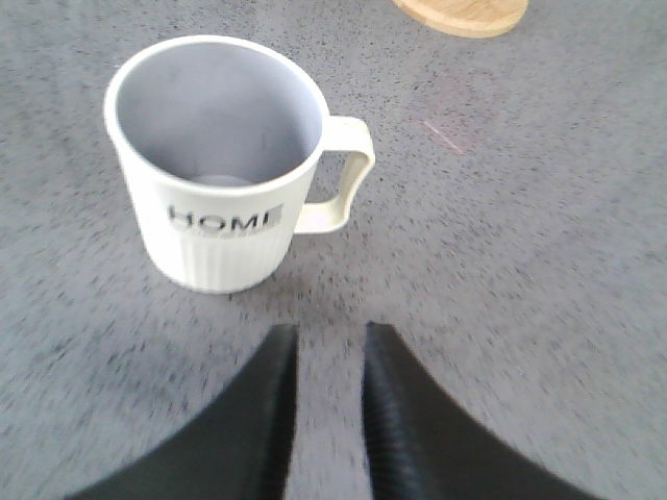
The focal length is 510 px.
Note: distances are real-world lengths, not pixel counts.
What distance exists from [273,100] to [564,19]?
35.1 centimetres

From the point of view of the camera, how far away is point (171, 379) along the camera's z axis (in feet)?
0.791

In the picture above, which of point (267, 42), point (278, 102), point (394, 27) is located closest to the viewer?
point (278, 102)

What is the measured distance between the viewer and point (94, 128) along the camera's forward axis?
12.02 inches

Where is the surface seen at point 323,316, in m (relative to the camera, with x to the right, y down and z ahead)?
(-0.003, 0.042, 0.272)

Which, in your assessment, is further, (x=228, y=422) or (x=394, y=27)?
(x=394, y=27)

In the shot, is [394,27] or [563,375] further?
[394,27]

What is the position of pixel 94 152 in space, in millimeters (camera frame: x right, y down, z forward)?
(-135, -49, 296)

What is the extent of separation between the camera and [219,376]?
24.6 cm

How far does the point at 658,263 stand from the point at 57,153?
0.377m

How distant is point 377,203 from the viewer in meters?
0.317

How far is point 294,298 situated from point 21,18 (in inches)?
10.25

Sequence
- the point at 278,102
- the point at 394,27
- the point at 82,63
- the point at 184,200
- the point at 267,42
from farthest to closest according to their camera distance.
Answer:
1. the point at 394,27
2. the point at 267,42
3. the point at 82,63
4. the point at 278,102
5. the point at 184,200

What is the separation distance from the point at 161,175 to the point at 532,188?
258mm

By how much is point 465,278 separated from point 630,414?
0.111 meters

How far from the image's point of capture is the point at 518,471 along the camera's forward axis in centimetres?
6.3

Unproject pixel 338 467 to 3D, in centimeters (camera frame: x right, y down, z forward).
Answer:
(0.4, 10.5, 23.7)

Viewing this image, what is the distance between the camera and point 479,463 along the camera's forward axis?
0.211 feet

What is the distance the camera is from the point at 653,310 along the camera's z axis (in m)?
0.318

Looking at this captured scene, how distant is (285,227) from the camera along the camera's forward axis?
9.09 inches

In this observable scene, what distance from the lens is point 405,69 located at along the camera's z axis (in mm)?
386

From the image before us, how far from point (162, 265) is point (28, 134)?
122 millimetres

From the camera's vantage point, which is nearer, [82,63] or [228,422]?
[228,422]
